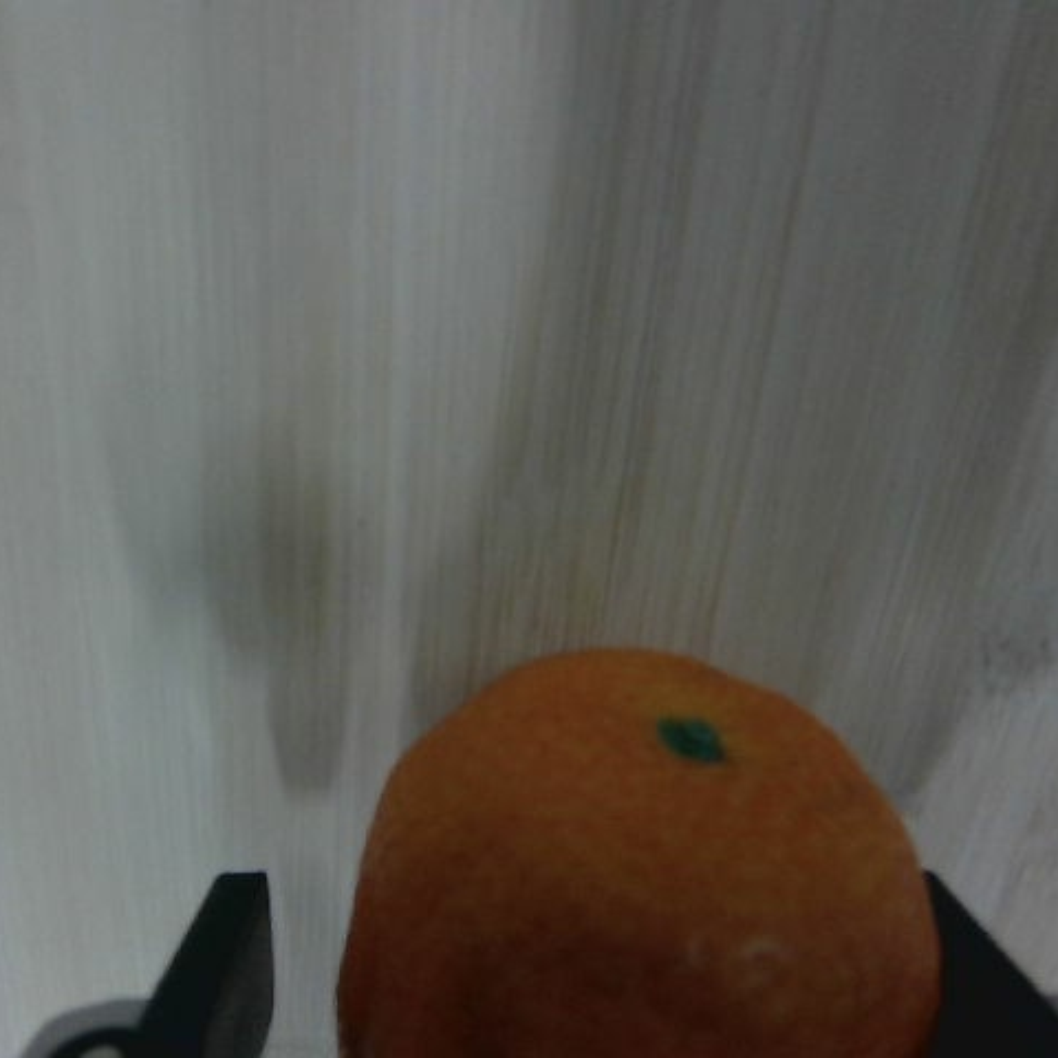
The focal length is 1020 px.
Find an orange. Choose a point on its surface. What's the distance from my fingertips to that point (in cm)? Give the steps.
Where the fingertips would meet: pixel (565, 898), depth ≈ 16.0 cm
Orange: pixel (629, 858), depth ≈ 10.1 cm
Forward = object depth - fingertip depth = 10.1 - 16.0 = -5.9 cm
Right of the fingertips ≈ 0.2 cm
Down from the fingertips ≈ -2.6 cm
Straight-line distance = √(forward² + right² + down²) = √((-5.9)² + 0.2² + (-2.6)²) = 6.5 cm
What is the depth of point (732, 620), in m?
0.146
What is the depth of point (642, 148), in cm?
11.8
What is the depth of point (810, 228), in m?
0.123
